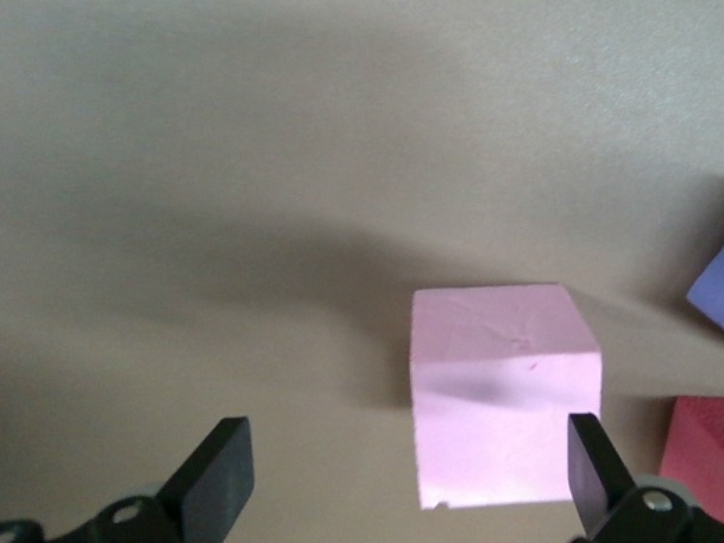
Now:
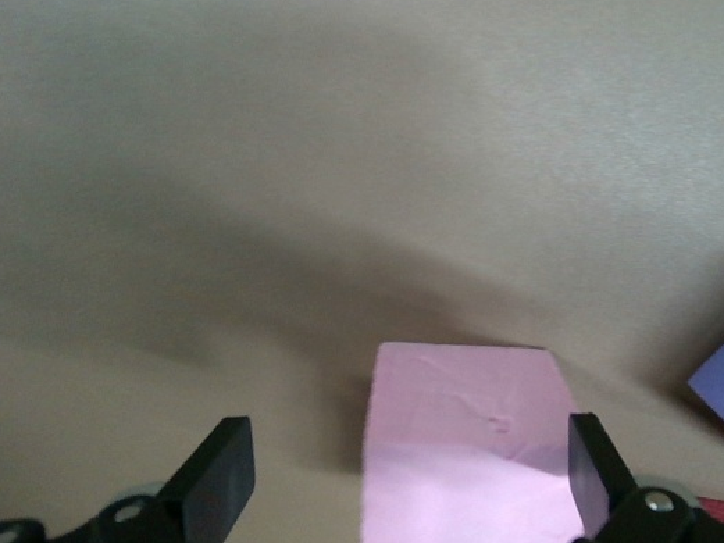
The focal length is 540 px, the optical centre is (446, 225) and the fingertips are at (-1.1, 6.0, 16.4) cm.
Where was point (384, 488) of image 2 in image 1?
[429, 400]
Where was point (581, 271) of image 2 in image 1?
[575, 211]
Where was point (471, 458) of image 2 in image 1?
[499, 370]
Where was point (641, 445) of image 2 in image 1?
[651, 356]
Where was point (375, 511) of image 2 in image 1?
[424, 423]
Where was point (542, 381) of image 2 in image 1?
[557, 309]
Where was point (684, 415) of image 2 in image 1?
[684, 325]
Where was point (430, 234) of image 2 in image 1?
[438, 198]
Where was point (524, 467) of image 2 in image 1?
[545, 373]
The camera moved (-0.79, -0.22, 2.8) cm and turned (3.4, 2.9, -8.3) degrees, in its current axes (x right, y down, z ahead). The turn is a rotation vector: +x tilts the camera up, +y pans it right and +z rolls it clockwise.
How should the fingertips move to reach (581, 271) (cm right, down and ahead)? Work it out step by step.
In image 1: (575, 211)
Lens distortion: small
With the camera's turn undone = (575, 211) rotated by (-3.4, -2.9, 8.3) degrees = (545, 260)
Shift in x = 545 - 581 = -36 px
Pixels from centre = 545 - 446 = 99 px
Depth = (focal length * move right - pixels from centre * move ahead) / shift = (540 * (-0.79) - 99 * 2.8) / (-36) = (-426.6 - 277.2) / (-36) = -703.8 / (-36) = 19.5 cm
Right of the camera = (x - centre x) * depth / focal length = (581 - 446) * 19.5 / 540 = 4.9 cm
Down from the camera = (y - centre y) * depth / focal length = (271 - 225) * 19.5 / 540 = 1.7 cm
From the fingertips = (right, down, depth) - fingertips = (4.9, 1.7, 19.5) - (-1.1, 6.0, 16.4) = (6.0, -4.3, 3.1) cm
Would closing now pinch that exact spot? no
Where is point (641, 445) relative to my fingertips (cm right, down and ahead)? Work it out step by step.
In image 1: (651, 356)
Lens distortion: small
With the camera's turn undone = (651, 356) rotated by (-3.4, -2.9, 8.3) degrees = (600, 414)
Shift in x = 600 - 641 = -41 px
Pixels from centre = 600 - 446 = 154 px
Depth = (focal length * move right - pixels from centre * move ahead) / shift = (540 * (-0.79) - 154 * 2.8) / (-41) = (-426.6 - 431.2) / (-41) = -857.8 / (-41) = 20.9 cm
Right of the camera = (x - centre x) * depth / focal length = (641 - 446) * 20.9 / 540 = 7.5 cm
Down from the camera = (y - centre y) * depth / focal length = (445 - 225) * 20.9 / 540 = 8.5 cm
From the fingertips = (right, down, depth) - fingertips = (7.5, 8.5, 20.9) - (-1.1, 6.0, 16.4) = (8.6, 2.5, 4.5) cm
Would closing now pinch that exact spot? no
